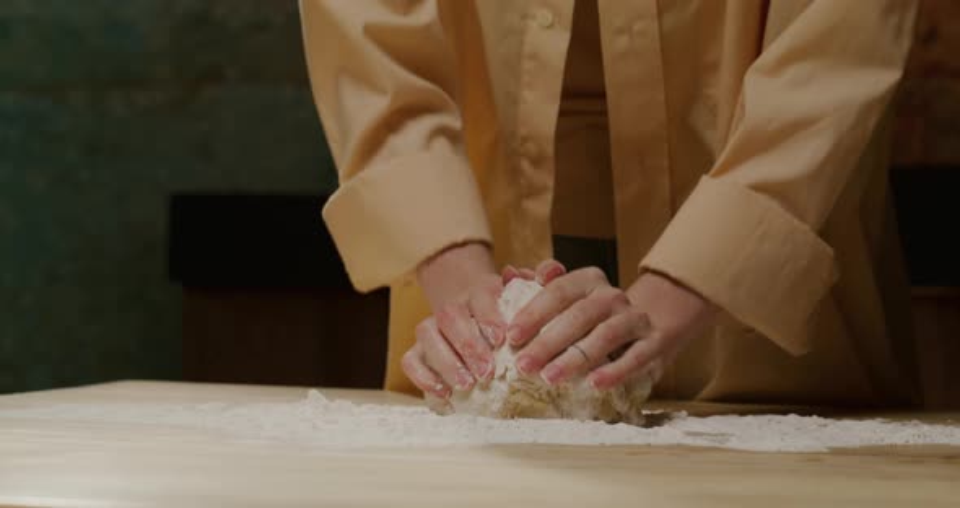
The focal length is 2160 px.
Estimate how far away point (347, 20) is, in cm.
195.2
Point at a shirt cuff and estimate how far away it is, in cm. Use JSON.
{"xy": [747, 259], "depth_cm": 174.3}
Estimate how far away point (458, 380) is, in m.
1.696
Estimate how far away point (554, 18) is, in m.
1.928
